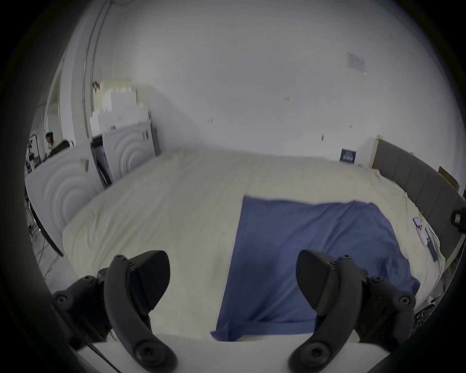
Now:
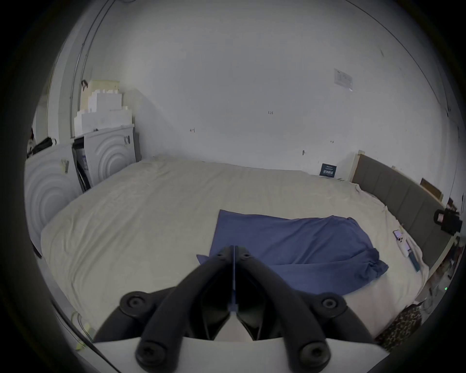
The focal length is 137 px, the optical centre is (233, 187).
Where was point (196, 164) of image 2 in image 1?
[216, 154]
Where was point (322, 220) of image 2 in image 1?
[344, 205]
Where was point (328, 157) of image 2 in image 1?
[347, 143]
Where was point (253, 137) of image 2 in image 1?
[271, 124]
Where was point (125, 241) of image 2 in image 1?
[151, 230]
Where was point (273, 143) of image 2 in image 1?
[291, 129]
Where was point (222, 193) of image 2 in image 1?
[245, 180]
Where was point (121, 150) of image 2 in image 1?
[141, 145]
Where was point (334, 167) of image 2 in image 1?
[354, 153]
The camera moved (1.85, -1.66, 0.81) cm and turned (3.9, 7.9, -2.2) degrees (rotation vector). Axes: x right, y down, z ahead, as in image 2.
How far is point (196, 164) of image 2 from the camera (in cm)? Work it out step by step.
Match in image 1: (216, 154)
Lens distortion: small
With the camera's turn undone = (216, 154) rotated by (-3.9, -7.9, 2.2) degrees = (198, 162)
Disparity in x = 198 − 196 = 2 px, too small to triangulate
Depth ≈ 102.7 cm
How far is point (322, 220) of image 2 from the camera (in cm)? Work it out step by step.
Match in image 1: (344, 205)
Lens distortion: too large to triangulate
Depth ≈ 48.8 cm
